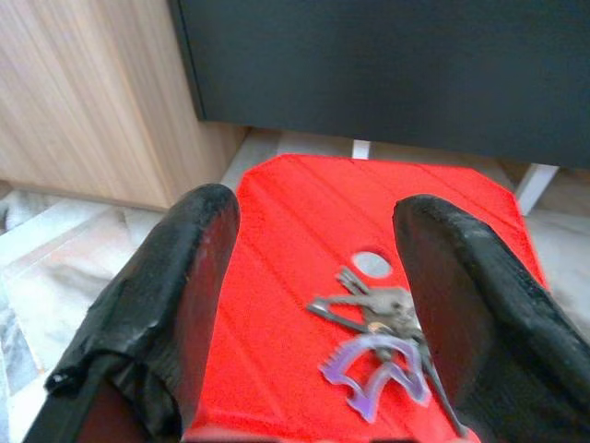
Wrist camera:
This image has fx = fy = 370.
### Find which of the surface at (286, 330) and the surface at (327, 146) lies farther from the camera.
surface at (327, 146)

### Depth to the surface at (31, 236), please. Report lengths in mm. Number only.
927

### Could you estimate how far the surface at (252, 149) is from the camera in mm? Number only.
1101

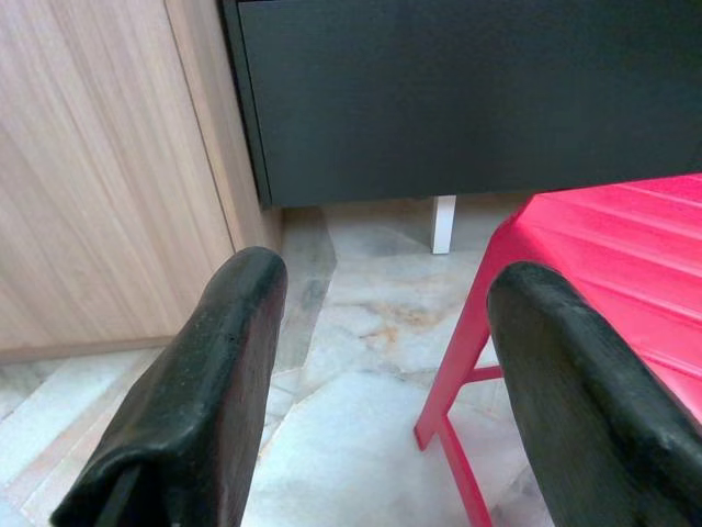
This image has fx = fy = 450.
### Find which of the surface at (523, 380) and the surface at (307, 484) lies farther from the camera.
surface at (307, 484)

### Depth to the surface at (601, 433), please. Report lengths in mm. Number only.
61

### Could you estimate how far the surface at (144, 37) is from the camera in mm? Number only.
443

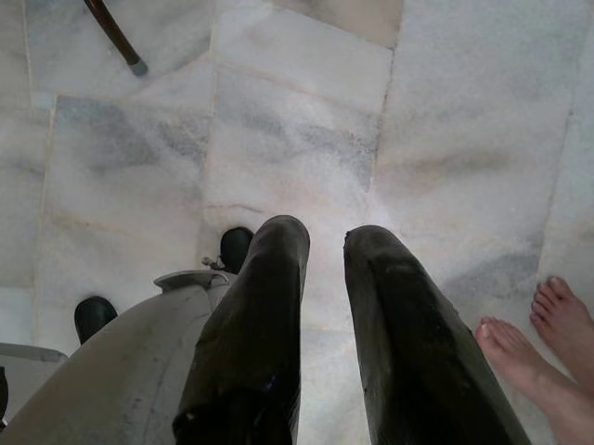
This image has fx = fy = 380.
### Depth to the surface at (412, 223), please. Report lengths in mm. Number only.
657

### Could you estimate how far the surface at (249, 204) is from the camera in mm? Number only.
642

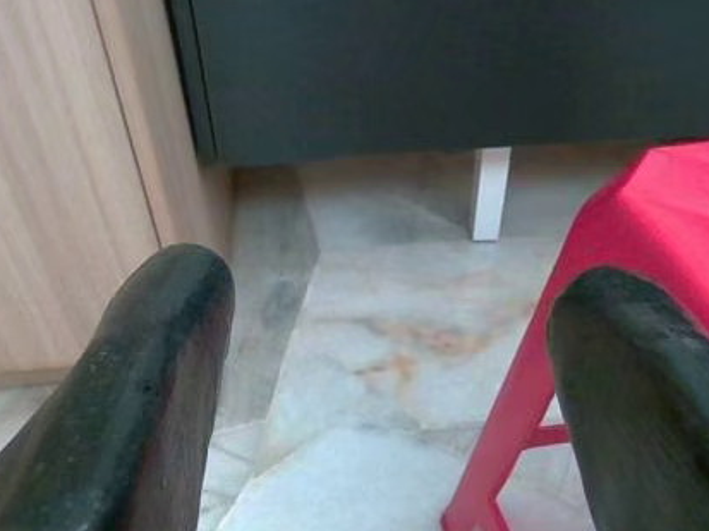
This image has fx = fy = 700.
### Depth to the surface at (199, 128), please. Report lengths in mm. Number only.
736

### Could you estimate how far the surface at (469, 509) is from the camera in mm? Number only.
609

